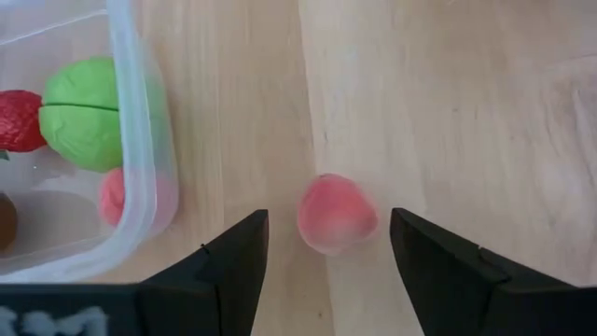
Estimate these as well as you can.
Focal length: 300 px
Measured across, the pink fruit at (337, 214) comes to 3.3 cm.
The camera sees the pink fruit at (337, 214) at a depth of 12.2 cm.
